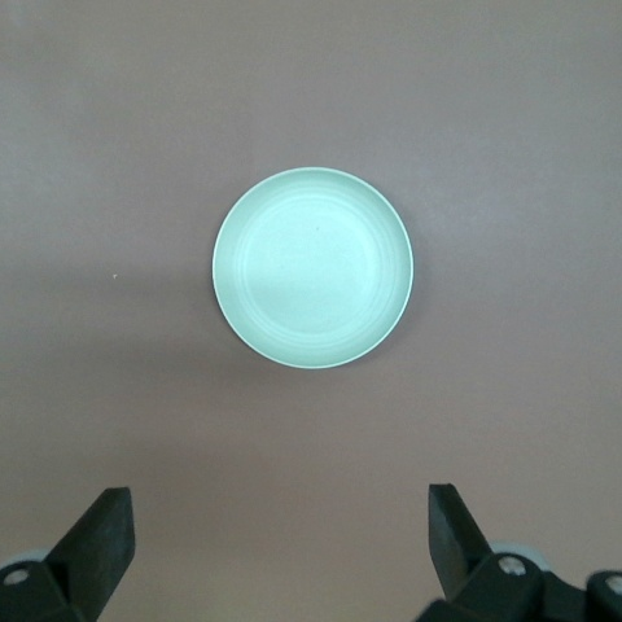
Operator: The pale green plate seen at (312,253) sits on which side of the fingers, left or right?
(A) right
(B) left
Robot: A
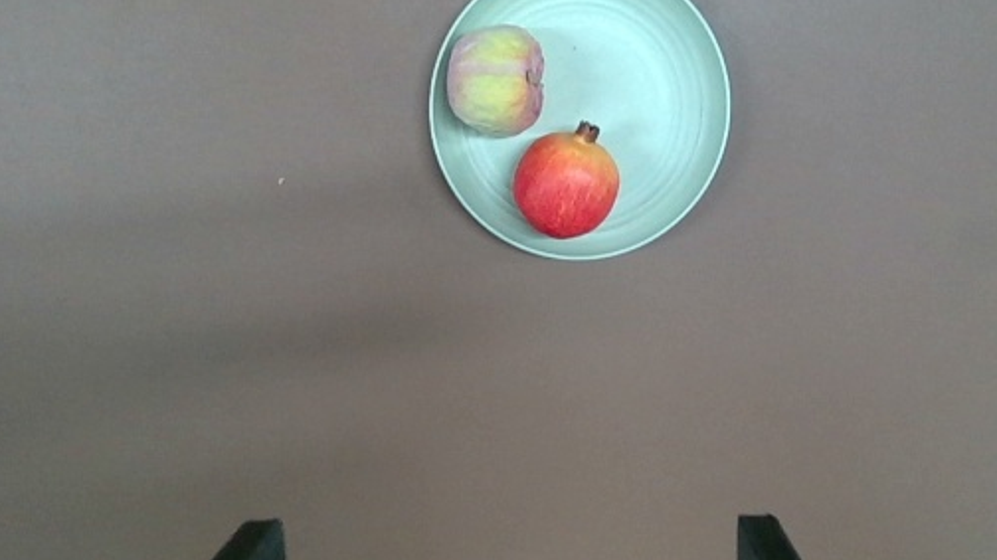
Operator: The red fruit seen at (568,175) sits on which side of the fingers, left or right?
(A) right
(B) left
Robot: A
